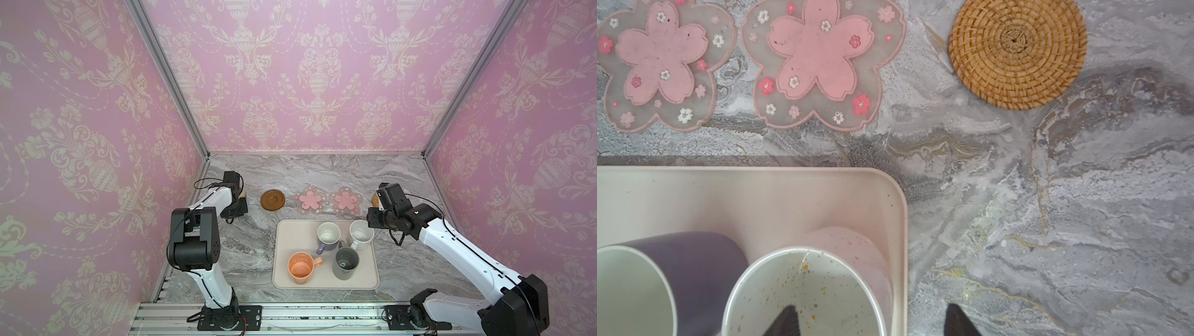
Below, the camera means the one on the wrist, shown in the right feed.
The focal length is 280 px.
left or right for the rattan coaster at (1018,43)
right
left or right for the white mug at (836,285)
left
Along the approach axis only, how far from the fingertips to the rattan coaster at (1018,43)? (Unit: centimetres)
18.5 centimetres
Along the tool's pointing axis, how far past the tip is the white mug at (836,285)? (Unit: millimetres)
100 millimetres
